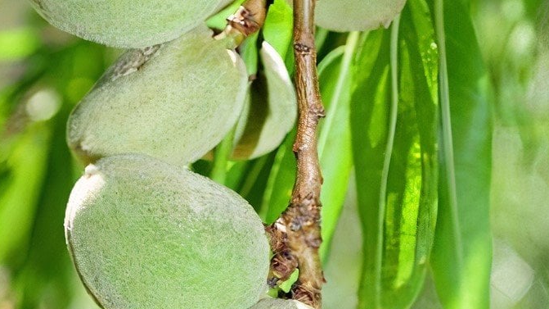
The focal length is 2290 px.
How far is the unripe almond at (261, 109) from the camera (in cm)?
43.6
